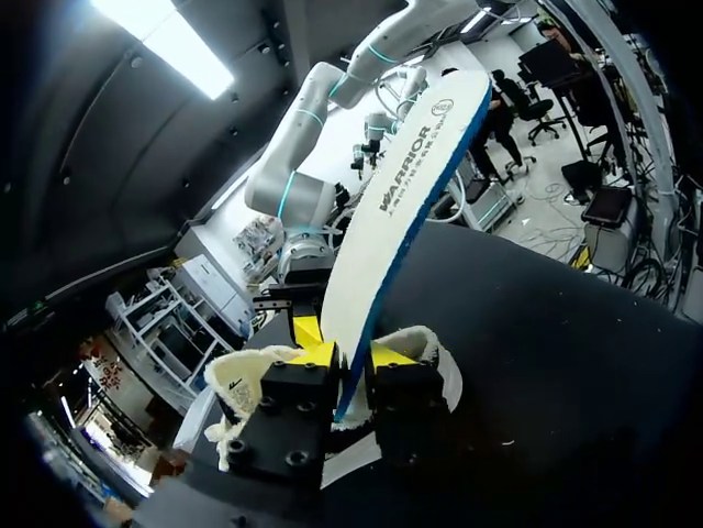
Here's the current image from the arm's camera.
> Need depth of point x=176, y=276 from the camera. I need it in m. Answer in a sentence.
The range from the camera to point x=176, y=276 is 3.132 m.
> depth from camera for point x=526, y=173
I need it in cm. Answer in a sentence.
Seen from the camera, point x=526, y=173 lies at a depth of 180.2 cm.
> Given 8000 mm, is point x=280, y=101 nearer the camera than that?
yes
